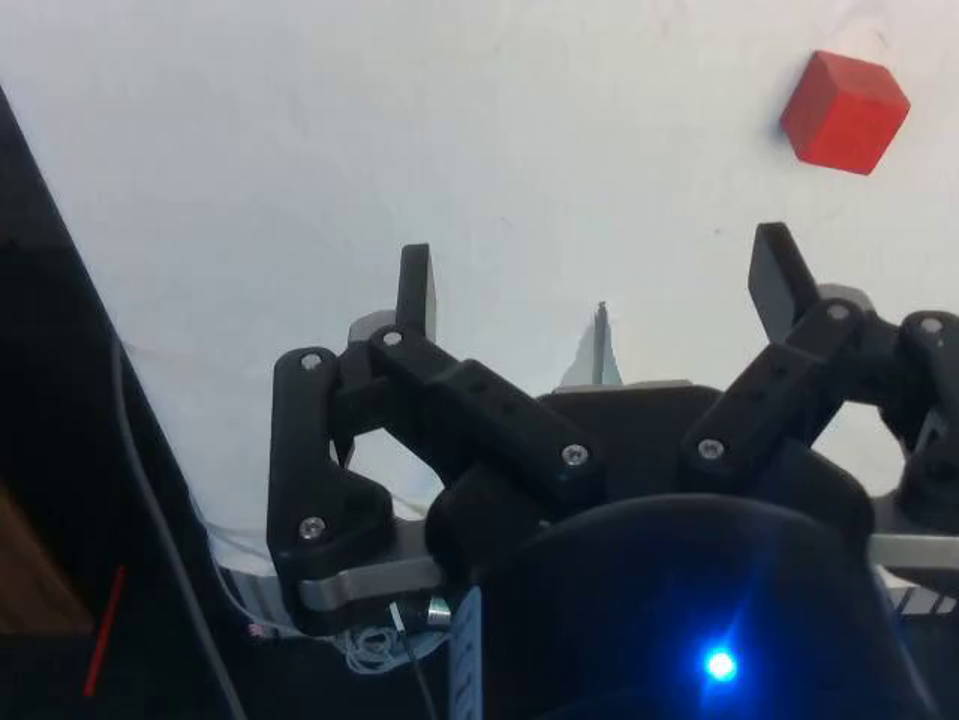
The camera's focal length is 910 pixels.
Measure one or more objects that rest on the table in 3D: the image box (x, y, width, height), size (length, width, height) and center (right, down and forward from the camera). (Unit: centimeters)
- red cube: [781, 51, 129, 123], [5.0, 4.9, 5.2], [22.0, -15.3, 56.1] cm

